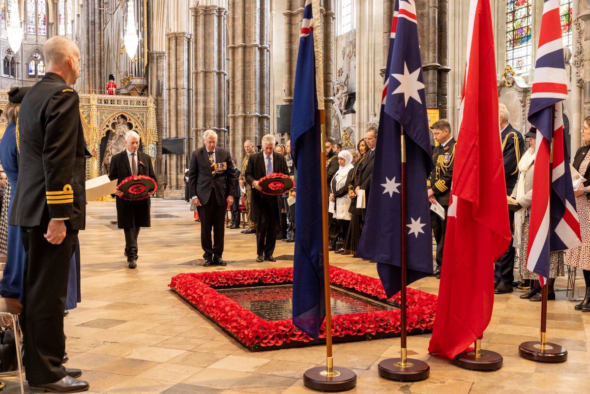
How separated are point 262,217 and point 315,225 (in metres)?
4.93

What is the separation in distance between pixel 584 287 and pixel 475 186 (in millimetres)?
3701

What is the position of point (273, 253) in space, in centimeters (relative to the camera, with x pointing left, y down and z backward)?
(34, 87, -930)

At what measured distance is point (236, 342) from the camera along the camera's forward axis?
4.52m

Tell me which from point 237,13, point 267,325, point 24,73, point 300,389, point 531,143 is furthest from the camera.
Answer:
point 24,73

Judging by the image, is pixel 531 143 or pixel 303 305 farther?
pixel 531 143

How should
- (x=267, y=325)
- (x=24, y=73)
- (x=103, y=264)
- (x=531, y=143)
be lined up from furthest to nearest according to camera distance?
(x=24, y=73)
(x=103, y=264)
(x=531, y=143)
(x=267, y=325)

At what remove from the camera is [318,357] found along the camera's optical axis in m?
4.15

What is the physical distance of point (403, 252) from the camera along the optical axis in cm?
372

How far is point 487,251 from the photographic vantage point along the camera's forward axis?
3.91m

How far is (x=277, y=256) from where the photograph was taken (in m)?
9.09

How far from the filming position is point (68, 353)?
13.8 ft

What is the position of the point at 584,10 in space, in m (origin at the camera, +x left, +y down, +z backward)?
(-3.98, -2.56, -8.23)

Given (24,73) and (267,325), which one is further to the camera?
(24,73)

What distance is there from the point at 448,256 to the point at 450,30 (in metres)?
18.9

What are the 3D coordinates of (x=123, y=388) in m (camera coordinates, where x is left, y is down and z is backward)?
(1.00, 1.11, -3.48)

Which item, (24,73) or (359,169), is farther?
(24,73)

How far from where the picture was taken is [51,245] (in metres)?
3.43

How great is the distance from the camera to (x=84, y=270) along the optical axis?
25.9 feet

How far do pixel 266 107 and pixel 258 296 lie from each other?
1334 centimetres

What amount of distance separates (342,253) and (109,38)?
1368 inches

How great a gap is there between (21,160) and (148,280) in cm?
382

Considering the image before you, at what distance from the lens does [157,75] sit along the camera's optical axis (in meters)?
30.4
